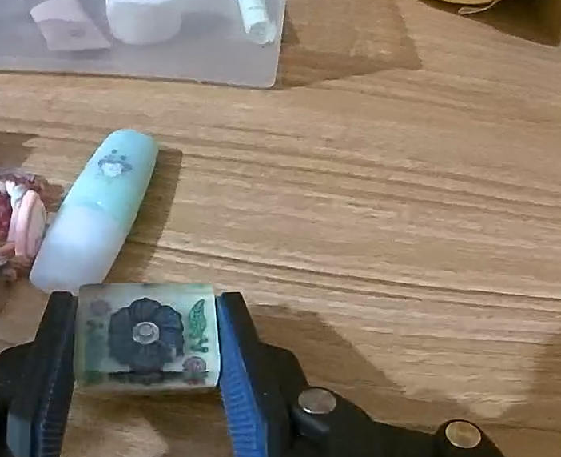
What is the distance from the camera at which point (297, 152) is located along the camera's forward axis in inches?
7.70

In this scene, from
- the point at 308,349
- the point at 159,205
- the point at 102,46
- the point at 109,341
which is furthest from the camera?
the point at 102,46

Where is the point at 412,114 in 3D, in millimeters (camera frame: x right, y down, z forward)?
(64, -51, 223)

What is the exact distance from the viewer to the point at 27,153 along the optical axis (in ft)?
0.59

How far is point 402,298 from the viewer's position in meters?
0.16

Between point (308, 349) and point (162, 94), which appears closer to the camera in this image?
point (308, 349)

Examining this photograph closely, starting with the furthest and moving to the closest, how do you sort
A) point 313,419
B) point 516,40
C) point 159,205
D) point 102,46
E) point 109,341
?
point 516,40 > point 102,46 > point 159,205 > point 109,341 > point 313,419

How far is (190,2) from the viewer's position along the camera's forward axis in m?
0.19

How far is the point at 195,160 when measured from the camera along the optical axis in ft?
0.61

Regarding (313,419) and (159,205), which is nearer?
(313,419)

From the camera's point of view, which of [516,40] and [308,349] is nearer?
[308,349]

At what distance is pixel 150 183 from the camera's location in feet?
0.58

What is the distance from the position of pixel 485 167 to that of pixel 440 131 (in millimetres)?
28

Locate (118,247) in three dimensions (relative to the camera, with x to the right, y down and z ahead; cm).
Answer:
(-4.9, 0.6, 14.6)

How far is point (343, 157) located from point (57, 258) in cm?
11.6

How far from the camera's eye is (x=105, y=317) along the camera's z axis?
114mm

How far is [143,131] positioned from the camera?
19.5 cm

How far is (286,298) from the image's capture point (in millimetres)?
151

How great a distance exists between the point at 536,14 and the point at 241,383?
0.37 meters

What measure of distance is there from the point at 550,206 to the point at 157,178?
0.17m

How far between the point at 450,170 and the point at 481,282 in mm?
56

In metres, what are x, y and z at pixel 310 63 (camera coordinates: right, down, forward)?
(0.018, -0.082, 0.243)

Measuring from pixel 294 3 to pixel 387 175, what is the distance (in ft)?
0.52
